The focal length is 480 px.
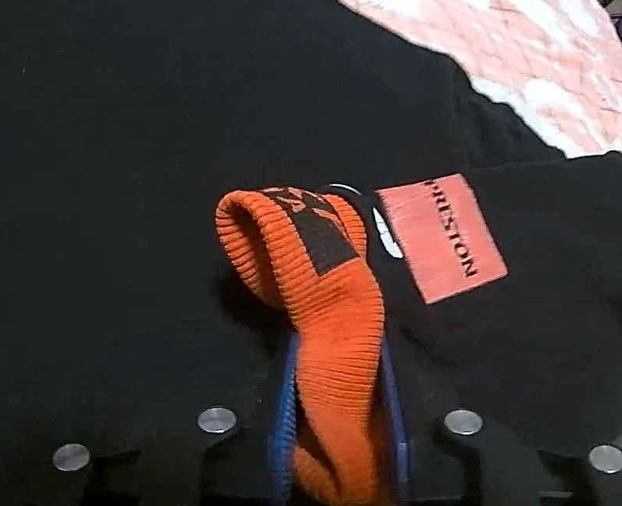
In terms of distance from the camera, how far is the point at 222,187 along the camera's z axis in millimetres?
140

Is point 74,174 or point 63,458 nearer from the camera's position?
point 63,458

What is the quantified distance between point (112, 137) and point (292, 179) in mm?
58

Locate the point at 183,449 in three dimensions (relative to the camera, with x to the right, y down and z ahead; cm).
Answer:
(-2.1, 3.2, 7.2)

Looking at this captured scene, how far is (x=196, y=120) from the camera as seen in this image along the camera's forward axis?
144mm

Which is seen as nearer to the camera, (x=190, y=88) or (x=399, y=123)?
(x=190, y=88)

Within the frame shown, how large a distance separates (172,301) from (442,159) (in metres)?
0.125

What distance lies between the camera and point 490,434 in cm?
7.4

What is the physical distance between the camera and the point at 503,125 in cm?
22.5

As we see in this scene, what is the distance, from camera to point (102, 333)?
0.107 m

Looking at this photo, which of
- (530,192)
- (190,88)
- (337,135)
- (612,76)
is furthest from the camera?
(612,76)

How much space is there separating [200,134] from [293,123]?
0.116ft

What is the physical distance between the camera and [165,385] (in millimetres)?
110

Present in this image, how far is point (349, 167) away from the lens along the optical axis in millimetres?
165

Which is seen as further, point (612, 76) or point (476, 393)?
point (612, 76)

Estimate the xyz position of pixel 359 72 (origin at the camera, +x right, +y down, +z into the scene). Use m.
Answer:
(0.020, -0.075, 0.188)

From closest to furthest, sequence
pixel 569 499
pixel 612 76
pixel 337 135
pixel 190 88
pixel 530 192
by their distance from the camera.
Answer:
1. pixel 569 499
2. pixel 190 88
3. pixel 337 135
4. pixel 530 192
5. pixel 612 76

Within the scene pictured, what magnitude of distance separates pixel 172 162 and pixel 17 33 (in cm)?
7.2

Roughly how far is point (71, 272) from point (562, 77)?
0.378 metres

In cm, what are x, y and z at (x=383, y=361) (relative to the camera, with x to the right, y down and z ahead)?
(1.6, 2.4, 10.1)

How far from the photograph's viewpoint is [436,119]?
0.197m

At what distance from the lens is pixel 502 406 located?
0.149m

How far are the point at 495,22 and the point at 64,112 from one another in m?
0.323
